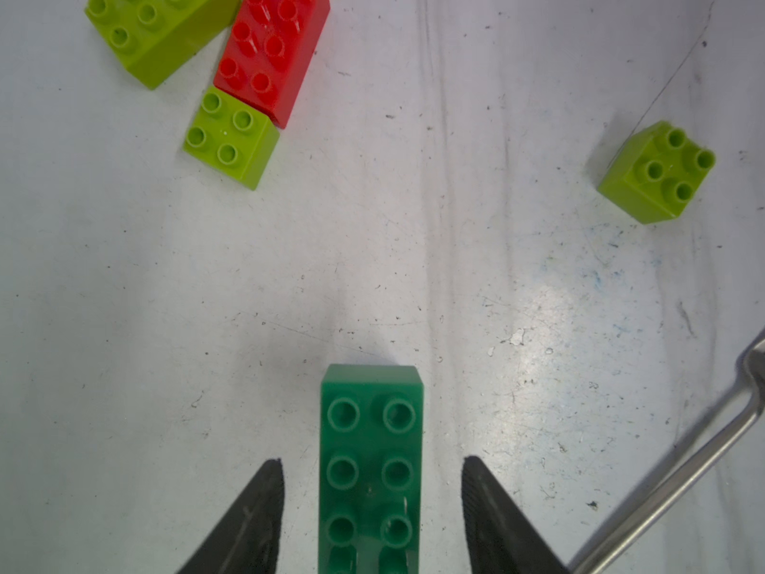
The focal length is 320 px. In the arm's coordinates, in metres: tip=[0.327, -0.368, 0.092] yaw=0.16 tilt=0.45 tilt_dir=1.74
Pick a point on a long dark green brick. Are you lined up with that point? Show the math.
Long dark green brick: pixel (369, 447)
Going straight down, the gripper lands at: (366, 470)
Error right in the image ~ 0.001 m
Error up in the image ~ 0.008 m
Image right, in the arm's axes = (cos(yaw), sin(yaw)) = (cos(0.16), sin(0.16)) = (0.987, 0.159)
Image up, in the arm's axes = (-sin(yaw), cos(yaw)) = (-0.159, 0.987)
Move = error right * image right + error up * image up = 0.001 * (0.987, 0.159) + 0.008 * (-0.159, 0.987) = (0.000, 0.008) m
Target = tip + move = (0.327, -0.368) + (0.000, 0.008) = (0.327, -0.360) m
Length of the move = sqrt(0.000**2 + 0.008**2) = 0.008 m
Lined up (within 0.02 m)? 0.008 < 0.02, so yes
